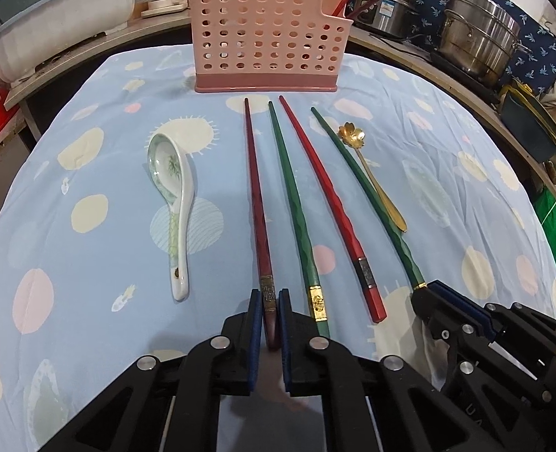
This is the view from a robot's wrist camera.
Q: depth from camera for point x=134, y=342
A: 0.100 meters
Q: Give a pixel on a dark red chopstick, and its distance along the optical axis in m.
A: x=256, y=191, 0.165 meters
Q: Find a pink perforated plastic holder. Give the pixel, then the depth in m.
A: x=265, y=37, 0.204 meters
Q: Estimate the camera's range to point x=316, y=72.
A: 0.255 meters
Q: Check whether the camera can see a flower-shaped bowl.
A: no
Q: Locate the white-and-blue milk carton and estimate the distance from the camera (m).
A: not in frame
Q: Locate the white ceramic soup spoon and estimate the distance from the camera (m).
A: x=173, y=198, 0.156 meters
